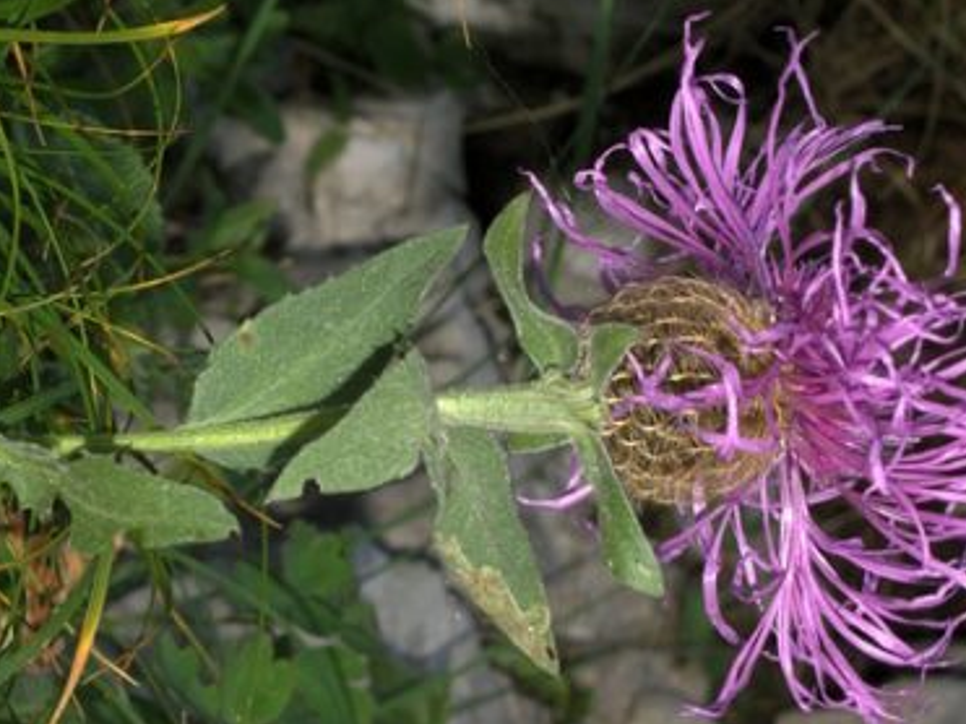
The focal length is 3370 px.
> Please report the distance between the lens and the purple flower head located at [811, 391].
About 11.7 in.
